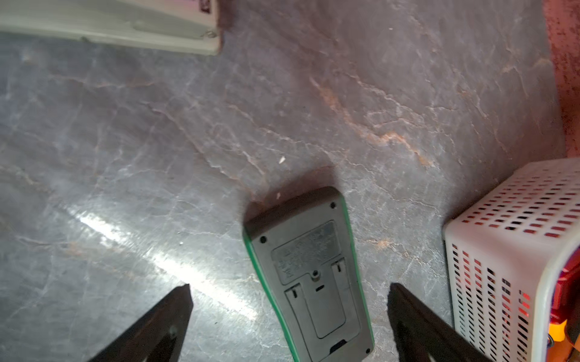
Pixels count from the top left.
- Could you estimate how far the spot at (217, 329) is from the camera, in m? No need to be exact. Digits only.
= 0.18
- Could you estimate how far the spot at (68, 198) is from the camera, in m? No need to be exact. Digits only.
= 0.13
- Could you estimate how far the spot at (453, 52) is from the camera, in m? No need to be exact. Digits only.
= 0.22
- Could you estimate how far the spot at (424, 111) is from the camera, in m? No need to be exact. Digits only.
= 0.22
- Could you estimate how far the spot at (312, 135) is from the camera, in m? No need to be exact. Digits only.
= 0.18
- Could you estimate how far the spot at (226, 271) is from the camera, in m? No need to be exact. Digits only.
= 0.17
